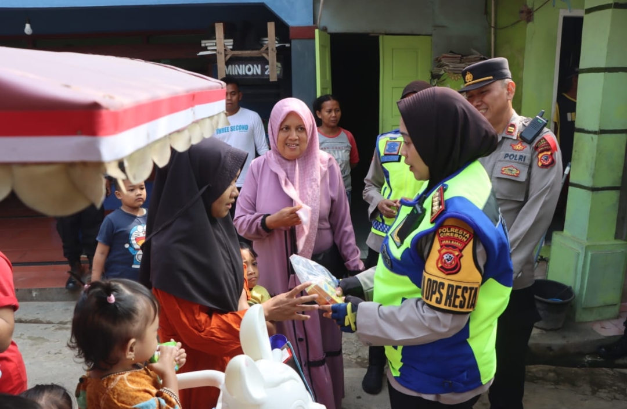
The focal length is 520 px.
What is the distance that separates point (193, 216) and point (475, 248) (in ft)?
3.26

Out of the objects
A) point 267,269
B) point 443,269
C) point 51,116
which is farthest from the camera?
point 267,269

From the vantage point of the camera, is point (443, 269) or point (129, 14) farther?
point (129, 14)

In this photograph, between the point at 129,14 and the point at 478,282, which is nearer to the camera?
the point at 478,282

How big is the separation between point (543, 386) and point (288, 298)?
8.00ft

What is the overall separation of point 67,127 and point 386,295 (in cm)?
135

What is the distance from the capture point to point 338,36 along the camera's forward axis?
8.05 m

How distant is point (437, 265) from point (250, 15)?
5926 mm

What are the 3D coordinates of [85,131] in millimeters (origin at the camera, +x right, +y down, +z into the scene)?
(-330, -105, 746)

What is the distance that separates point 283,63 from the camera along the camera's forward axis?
6527 mm

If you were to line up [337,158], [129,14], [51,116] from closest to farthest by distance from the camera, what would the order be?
[51,116] < [337,158] < [129,14]

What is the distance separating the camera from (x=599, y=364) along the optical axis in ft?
12.4

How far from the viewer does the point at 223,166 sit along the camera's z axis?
1.98 meters

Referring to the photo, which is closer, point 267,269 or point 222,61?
point 267,269

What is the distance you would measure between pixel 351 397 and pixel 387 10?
439 cm

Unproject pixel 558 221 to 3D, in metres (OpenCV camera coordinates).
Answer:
(3.16, 0.22, 6.66)

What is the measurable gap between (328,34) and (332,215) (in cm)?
344

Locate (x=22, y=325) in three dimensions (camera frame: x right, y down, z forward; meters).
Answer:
(-2.75, 1.14, 4.88)

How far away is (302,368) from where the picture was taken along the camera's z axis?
2.88 meters

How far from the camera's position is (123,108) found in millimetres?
799

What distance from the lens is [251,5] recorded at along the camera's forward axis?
6305mm

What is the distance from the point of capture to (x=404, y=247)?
1.74 meters

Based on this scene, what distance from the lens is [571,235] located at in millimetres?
4117
